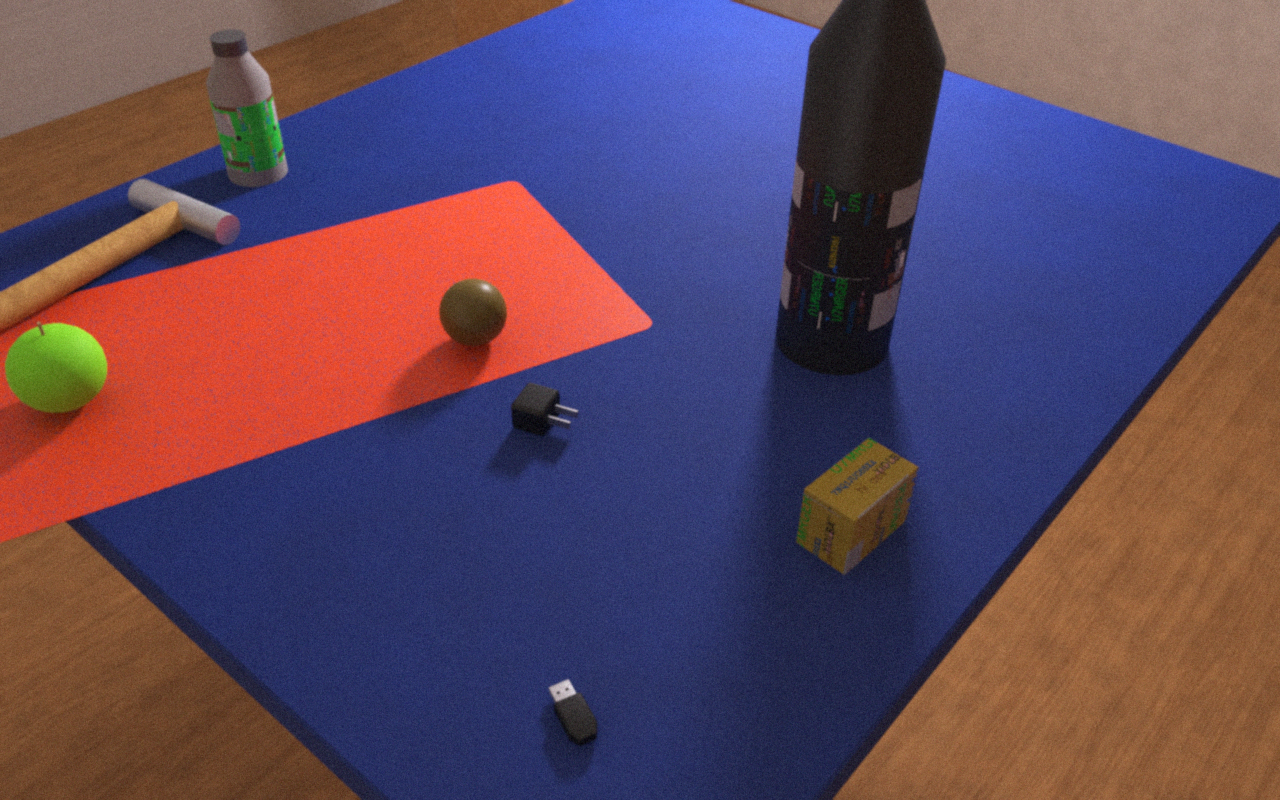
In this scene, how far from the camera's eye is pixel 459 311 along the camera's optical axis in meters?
0.833

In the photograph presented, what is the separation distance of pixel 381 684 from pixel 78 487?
0.272 metres

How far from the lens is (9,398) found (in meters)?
0.813

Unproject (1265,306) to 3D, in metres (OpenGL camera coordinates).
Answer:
(1.426, 0.213, -2.577)

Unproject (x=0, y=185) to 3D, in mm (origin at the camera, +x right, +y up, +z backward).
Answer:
(-1639, 550, -2896)

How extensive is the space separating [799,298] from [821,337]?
33 mm

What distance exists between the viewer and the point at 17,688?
1741 millimetres

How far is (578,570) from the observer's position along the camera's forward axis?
69.8 cm

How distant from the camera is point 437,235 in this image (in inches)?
38.89

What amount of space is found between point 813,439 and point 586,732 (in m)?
0.287

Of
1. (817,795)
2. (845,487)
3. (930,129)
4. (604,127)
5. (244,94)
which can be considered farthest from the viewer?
(604,127)

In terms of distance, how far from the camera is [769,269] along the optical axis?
95.6 cm

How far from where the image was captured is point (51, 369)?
0.764 metres

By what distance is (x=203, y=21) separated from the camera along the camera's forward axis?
3.378 meters

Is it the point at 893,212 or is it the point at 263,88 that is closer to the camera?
the point at 893,212

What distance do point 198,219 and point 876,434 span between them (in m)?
0.594

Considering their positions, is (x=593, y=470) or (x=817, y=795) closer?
(x=817, y=795)
